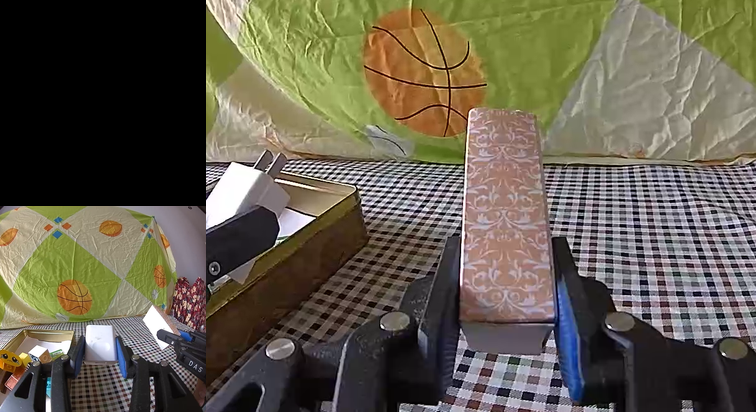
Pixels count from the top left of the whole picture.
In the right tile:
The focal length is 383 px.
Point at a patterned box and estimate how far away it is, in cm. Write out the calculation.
Pixel: (505, 212)
Endpoints: (462, 230), (550, 232)
Apparent span = sqrt((550 - 462)^2 + (232 - 230)^2) = 88 px
True span ≈ 2.4 cm
Distance = focal length * true span / apparent span = 383 * 2.4 / 88 = 10.4 cm
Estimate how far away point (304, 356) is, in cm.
6.6
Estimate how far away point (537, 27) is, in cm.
41.0
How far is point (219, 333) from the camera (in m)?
0.166
